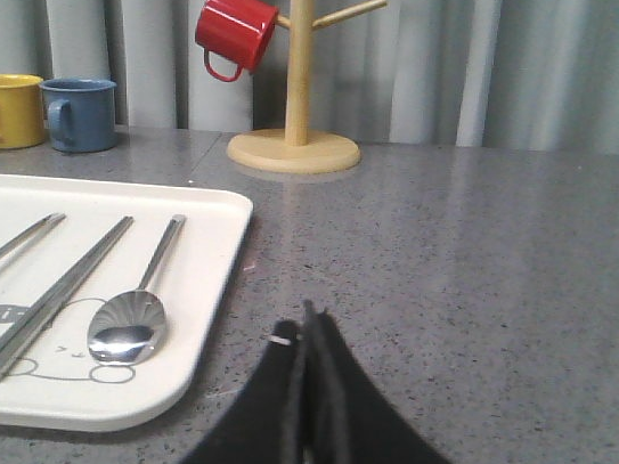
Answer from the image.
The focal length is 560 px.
In this image, the depth of the point at (317, 94) is roughly 692 mm.
The distance from the camera to the point at (480, 352) is 299 mm.
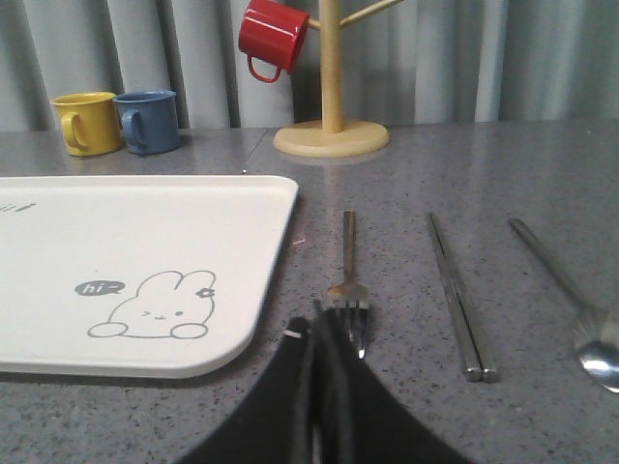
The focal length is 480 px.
In this image, the depth of the point at (374, 319) is roughly 269 mm.
The distance from the camera to the point at (456, 280) is 299 mm.
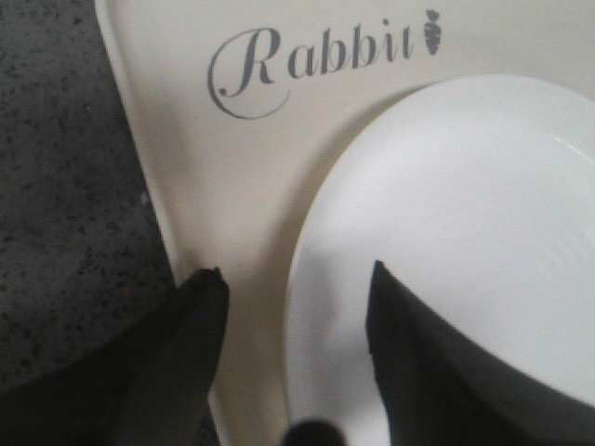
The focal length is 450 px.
In this image, the depth of the point at (188, 293) is roughly 109 mm.
The distance from the camera to the point at (293, 232) is 153 mm.
